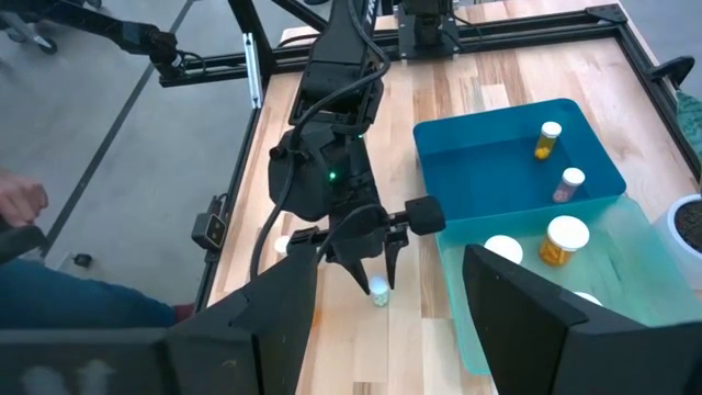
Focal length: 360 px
How far away from the fingertips is the bottle at (377, 291)?
Something like 35.0 cm.
